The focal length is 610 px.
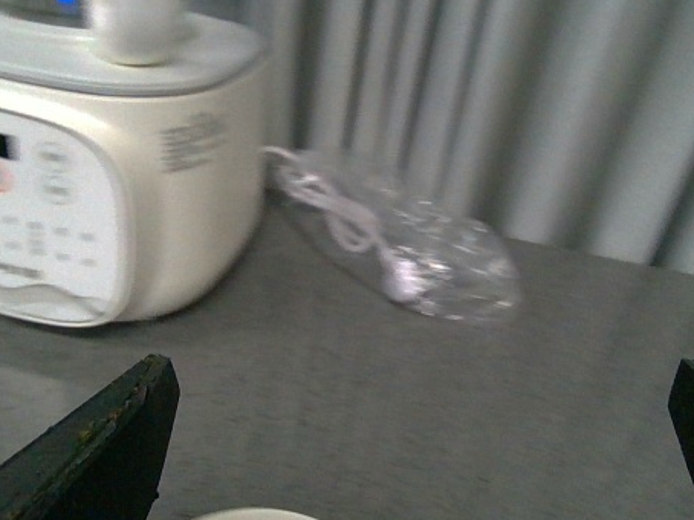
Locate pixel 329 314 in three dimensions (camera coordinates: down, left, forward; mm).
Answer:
(41, 13, 470)

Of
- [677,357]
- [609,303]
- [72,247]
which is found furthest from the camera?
[609,303]

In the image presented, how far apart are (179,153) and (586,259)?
17.39 inches

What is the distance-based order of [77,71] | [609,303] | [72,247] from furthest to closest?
[609,303]
[72,247]
[77,71]

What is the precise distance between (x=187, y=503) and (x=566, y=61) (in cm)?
46.0

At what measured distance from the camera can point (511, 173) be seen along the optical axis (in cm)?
60.6

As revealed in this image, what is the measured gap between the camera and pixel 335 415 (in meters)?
0.378

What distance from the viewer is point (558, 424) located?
0.399m

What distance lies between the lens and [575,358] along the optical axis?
46.5cm

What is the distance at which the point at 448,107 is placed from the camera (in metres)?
0.553

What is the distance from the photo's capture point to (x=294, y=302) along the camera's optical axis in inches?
18.78

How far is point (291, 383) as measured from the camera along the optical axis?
39.8 centimetres

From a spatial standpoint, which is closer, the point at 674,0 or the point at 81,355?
the point at 81,355

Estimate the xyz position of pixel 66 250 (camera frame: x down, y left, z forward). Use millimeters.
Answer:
(-6, 158, 346)

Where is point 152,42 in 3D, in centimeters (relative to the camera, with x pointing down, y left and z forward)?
(-12.0, 10.7, 33.2)

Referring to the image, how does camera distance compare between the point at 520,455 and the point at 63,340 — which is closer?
the point at 520,455

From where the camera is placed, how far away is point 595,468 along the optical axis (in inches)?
14.55

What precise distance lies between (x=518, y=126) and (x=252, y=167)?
0.907 ft

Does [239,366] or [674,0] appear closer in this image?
[239,366]

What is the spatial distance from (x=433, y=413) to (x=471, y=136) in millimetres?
282

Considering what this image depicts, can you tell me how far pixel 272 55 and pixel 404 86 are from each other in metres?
0.123

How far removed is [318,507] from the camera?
32.1 cm

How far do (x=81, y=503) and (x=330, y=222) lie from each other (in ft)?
1.599
